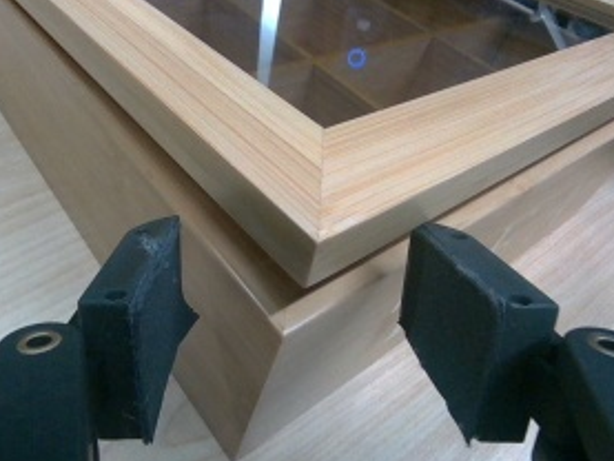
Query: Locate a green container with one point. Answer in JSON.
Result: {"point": null}
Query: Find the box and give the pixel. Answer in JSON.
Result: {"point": [111, 165]}
